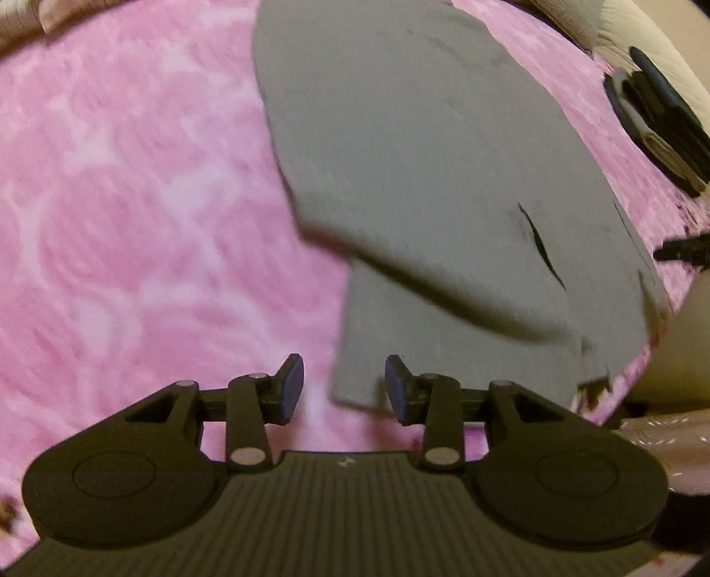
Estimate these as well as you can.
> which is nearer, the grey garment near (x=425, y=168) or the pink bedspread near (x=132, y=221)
Going with the pink bedspread.
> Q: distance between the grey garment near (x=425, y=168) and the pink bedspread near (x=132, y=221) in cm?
approx 25.5 centimeters
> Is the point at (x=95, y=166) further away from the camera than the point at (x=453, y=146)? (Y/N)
N
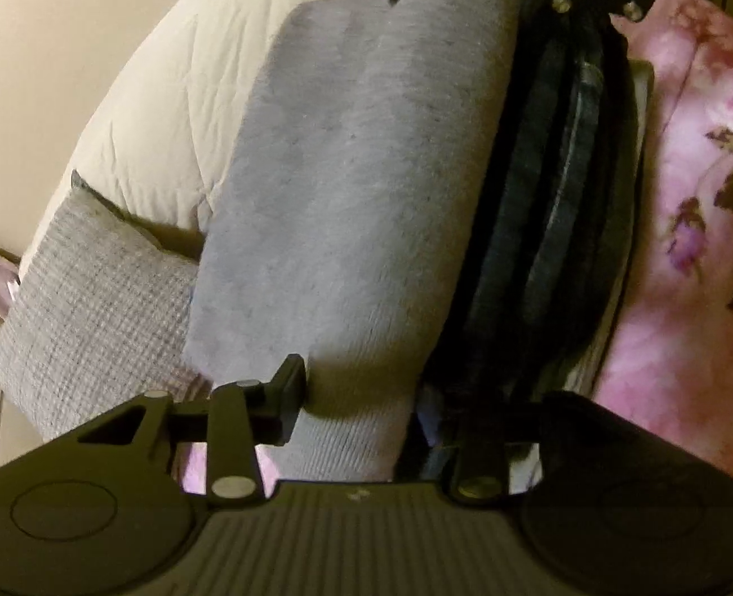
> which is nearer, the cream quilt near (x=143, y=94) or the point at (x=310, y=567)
Going with the point at (x=310, y=567).
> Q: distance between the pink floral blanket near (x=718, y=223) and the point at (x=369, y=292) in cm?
approx 27.2 centimeters
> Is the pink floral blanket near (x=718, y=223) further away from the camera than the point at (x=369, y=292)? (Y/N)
Y
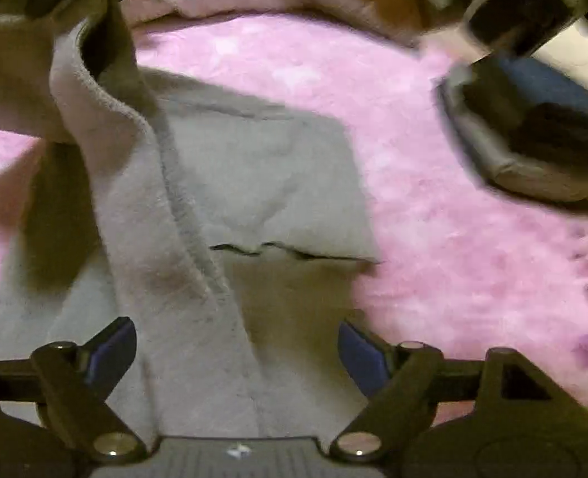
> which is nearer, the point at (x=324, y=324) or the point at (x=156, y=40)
Going with the point at (x=324, y=324).
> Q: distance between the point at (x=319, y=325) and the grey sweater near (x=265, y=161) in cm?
approx 21.0 centimeters
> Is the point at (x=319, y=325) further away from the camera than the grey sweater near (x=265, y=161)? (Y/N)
N
